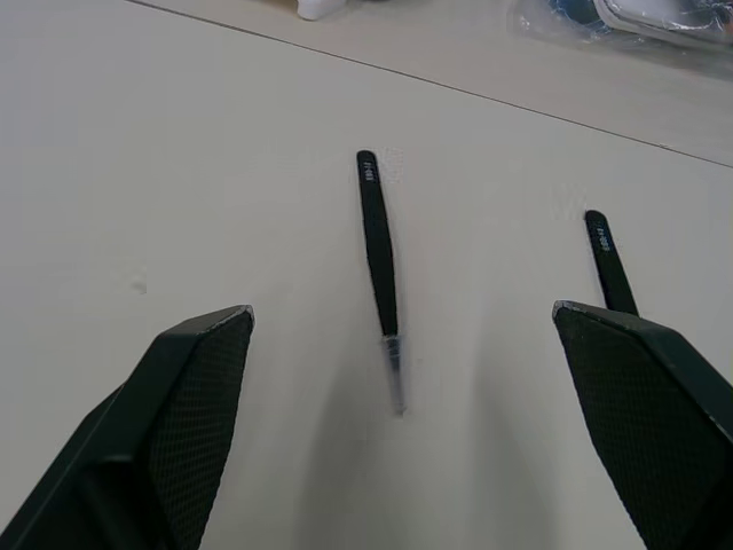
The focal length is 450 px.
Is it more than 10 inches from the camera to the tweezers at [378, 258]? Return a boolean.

False

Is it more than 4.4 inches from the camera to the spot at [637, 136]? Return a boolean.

True

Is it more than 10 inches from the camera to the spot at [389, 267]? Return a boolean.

False

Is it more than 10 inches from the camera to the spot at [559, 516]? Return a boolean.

False

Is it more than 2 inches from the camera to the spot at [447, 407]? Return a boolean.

True

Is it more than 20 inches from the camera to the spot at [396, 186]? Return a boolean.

False

